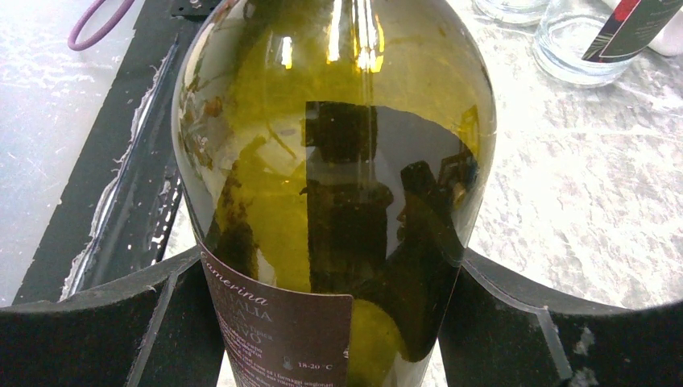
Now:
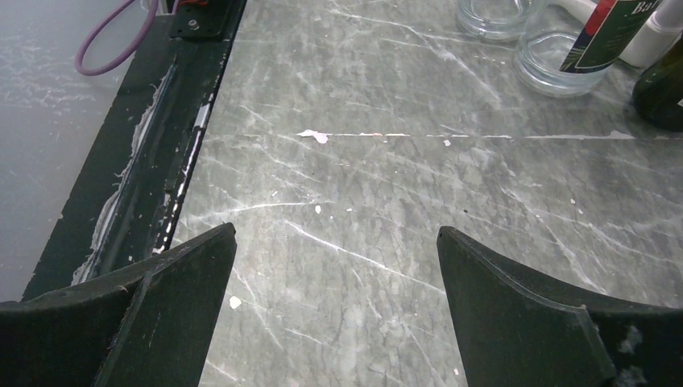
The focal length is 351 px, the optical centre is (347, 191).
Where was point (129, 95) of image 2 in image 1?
[128, 77]
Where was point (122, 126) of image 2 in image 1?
[121, 110]
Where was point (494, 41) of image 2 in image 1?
[513, 25]
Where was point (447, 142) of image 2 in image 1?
hidden
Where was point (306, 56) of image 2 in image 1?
hidden
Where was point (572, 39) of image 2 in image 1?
[598, 24]
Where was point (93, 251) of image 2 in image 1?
[92, 239]
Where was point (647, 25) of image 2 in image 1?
[681, 12]
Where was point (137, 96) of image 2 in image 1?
[137, 78]
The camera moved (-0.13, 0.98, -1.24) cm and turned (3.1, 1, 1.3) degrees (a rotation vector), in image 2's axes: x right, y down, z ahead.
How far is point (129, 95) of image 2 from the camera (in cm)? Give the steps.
In image 1: (128, 77)
Lens distortion: small
Without the rotation = (128, 77) rotated by (-3.1, -1, -1.3) degrees = (121, 102)
Shift in x = 121 - 129 = -8 px, too small to triangulate
Depth ≈ 40.5 cm
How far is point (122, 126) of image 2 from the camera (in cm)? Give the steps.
In image 1: (121, 110)
Lens distortion: small
Without the rotation = (121, 110) rotated by (-3.1, -1, -1.3) degrees = (113, 134)
Shift in x = 113 - 122 = -9 px, too small to triangulate
Depth ≈ 38.4 cm
